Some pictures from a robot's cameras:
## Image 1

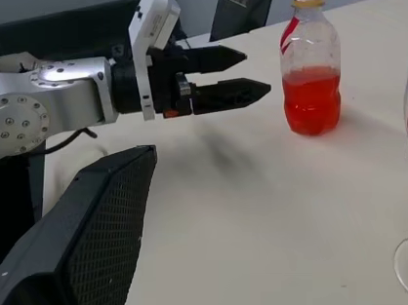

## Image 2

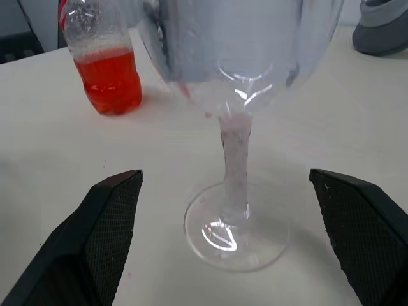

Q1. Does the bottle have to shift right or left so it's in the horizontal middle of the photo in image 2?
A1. Right.

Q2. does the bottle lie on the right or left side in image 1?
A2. Right.

